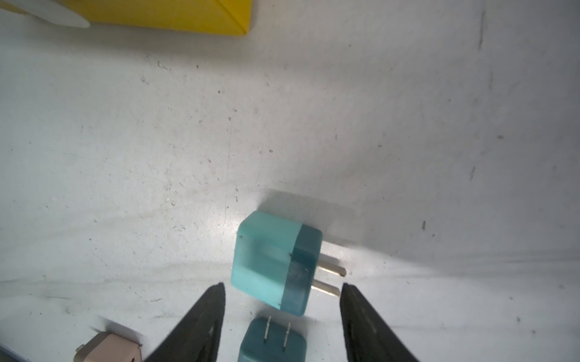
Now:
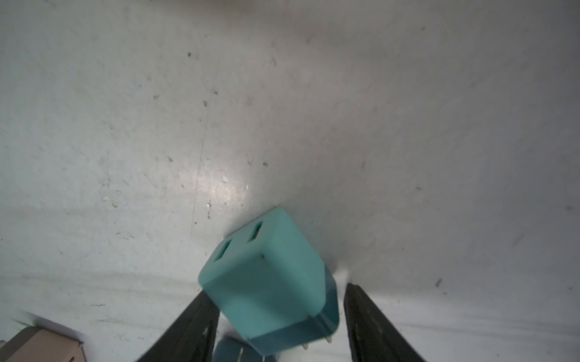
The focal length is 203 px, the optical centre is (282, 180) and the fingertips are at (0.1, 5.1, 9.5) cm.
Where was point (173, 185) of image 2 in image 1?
[212, 179]
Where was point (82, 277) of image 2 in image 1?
[147, 273]
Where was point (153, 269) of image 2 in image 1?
[199, 255]
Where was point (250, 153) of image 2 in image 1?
[260, 145]
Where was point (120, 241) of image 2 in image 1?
[176, 233]
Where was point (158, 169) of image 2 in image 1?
[202, 170]
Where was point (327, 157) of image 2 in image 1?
[311, 137]
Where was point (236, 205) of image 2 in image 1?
[254, 187]
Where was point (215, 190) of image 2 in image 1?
[240, 177]
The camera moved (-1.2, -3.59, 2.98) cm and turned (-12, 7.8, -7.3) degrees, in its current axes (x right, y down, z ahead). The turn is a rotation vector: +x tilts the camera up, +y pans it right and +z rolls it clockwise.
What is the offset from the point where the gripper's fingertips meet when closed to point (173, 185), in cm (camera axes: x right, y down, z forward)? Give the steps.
Same point in image 1: (212, 179)
Lens distortion: small
Corrected for the turn = (212, 179) rotated by (12, -7.8, 7.3) degrees = (180, 123)
Parallax in y = 123 - 185 = -62 px
Pixels from centre = 123 - 180 = -57 px
Depth = (focal length * move down - pixels from centre * move ahead) / parallax = (203 * (-3.59) - (-57) * 2.98) / (-62) = (-728.77 - (-169.86)) / (-62) = -558.91 / (-62) = 9.0 cm
Right of the camera = (x - centre x) * depth / focal length = (173 - 282) * 9.0 / 203 = -4.8 cm
Down from the camera = (y - centre y) * depth / focal length = (185 - 180) * 9.0 / 203 = 0.2 cm
Offset = (right, down, depth) - fingertips = (-4.8, 0.2, 9.0) - (0.1, 5.1, 9.5) = (-4.9, -4.9, -0.5) cm
Between the fingers? no
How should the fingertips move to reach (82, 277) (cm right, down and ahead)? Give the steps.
Same point in image 1: (147, 273)
Lens distortion: small
Corrected for the turn = (147, 273) rotated by (12, -7.8, 7.3) degrees = (105, 213)
Parallax in y = 213 - 277 = -64 px
Pixels from centre = 213 - 180 = 33 px
Depth = (focal length * move down - pixels from centre * move ahead) / parallax = (203 * (-3.59) - 33 * 2.98) / (-64) = (-728.77 - 98.34) / (-64) = -827.11 / (-64) = 12.9 cm
Right of the camera: about -12.7 cm
Down from the camera: about 5.7 cm
Offset = (right, down, depth) - fingertips = (-12.7, 5.7, 12.9) - (0.1, 5.1, 9.5) = (-12.8, 0.6, 3.4) cm
Between the fingers? no
